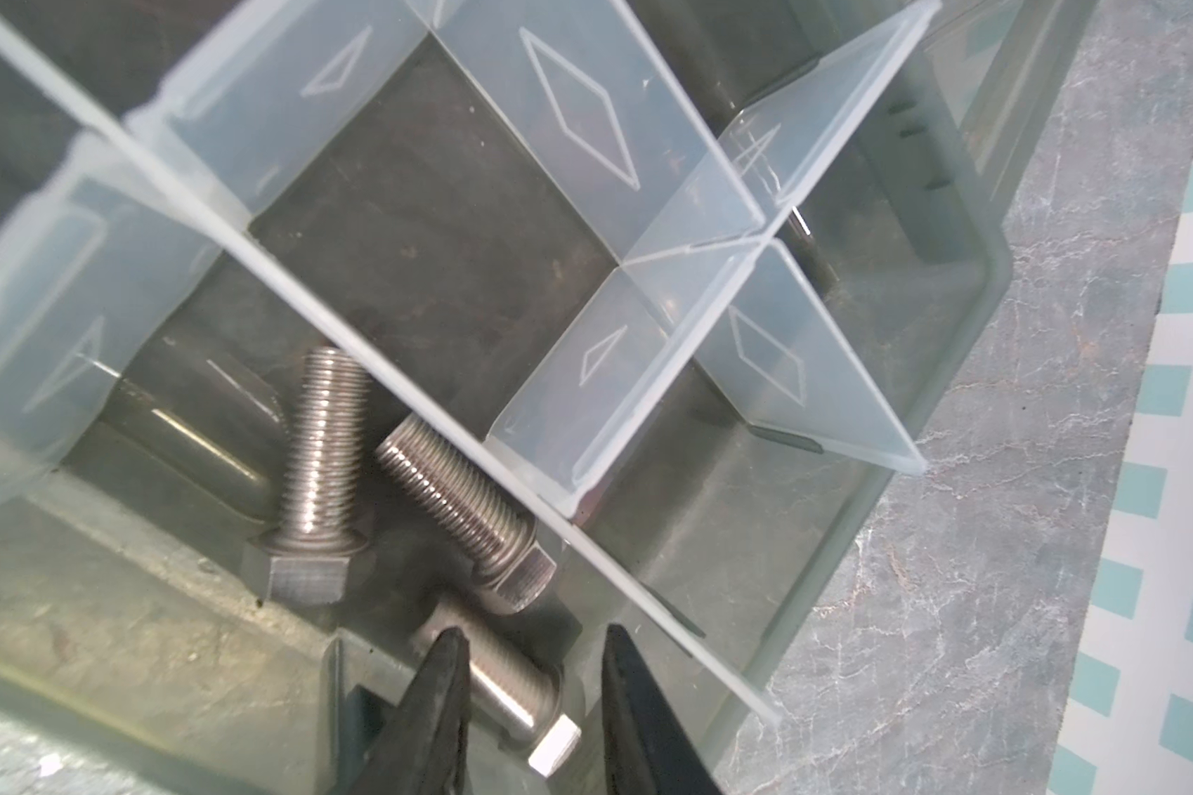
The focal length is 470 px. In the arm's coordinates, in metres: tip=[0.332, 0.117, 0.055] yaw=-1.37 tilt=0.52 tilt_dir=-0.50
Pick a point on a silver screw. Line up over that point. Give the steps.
Silver screw: at (508, 690)
Where the gripper would land: (498, 606)
Error right in the picture: about 0.002 m
Error up in the picture: about -0.023 m
Picture right, in the arm's axes = (cos(yaw), sin(yaw)) = (cos(-1.37), sin(-1.37)) = (0.199, -0.980)
Picture up, in the arm's axes = (-sin(yaw), cos(yaw)) = (0.980, 0.199)
Move = error right * picture right + error up * picture up = 0.002 * (0.199, -0.980) + (-0.023) * (0.980, 0.199) = (-0.022, -0.007) m
Goal = tip + move = (0.332, 0.117) + (-0.022, -0.007) = (0.310, 0.110) m
Length of the move = sqrt((-0.022)^2 + (-0.007)^2) = 0.023 m
Lined up already (within 0.02 m)? 0.023 >= 0.02, so no
